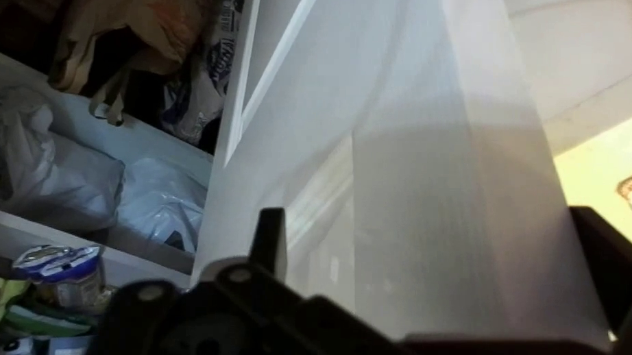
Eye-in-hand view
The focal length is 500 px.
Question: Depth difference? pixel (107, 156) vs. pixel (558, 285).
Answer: 94.0 centimetres

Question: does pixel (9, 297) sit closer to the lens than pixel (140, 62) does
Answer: yes

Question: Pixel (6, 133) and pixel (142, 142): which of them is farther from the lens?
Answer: pixel (142, 142)

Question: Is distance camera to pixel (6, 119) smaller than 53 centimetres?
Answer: no

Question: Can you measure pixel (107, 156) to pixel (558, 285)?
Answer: 106.8 centimetres

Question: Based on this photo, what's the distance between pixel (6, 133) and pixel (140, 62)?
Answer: 27.1 centimetres

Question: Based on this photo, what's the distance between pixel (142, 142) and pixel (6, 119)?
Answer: 25.0 centimetres

